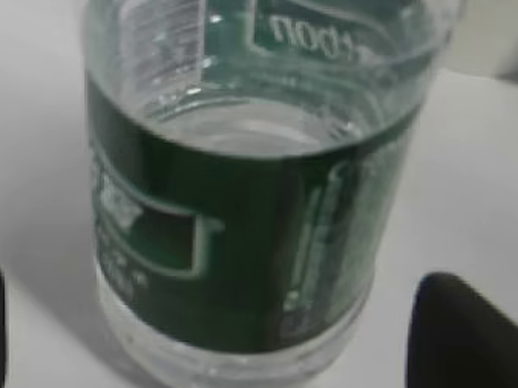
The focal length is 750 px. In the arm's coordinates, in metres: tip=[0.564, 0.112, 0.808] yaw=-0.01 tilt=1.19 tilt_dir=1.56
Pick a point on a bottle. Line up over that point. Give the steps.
Bottle: at (255, 206)
Going straight down, the gripper lands at: (214, 302)
Gap right in the picture ~ 0.005 m
Gap up in the picture ~ 0.003 m
Picture right, in the arm's axes = (cos(yaw), sin(yaw)) = (cos(-0.01), sin(-0.01)) = (1.000, -0.010)
Picture up, in the arm's axes = (-sin(yaw), cos(yaw)) = (0.010, 1.000)
Move = gap right * picture right + gap up * picture up = 0.005 * (1.000, -0.010) + 0.003 * (0.010, 1.000) = (0.005, 0.003) m
New position = tip + move = (0.564, 0.112) + (0.005, 0.003) = (0.569, 0.115) m
Distance to move = sqrt(0.005**2 + 0.003**2) = 0.006 m
Lined up to begin with (within 0.02 m)? 0.006 < 0.02, so yes
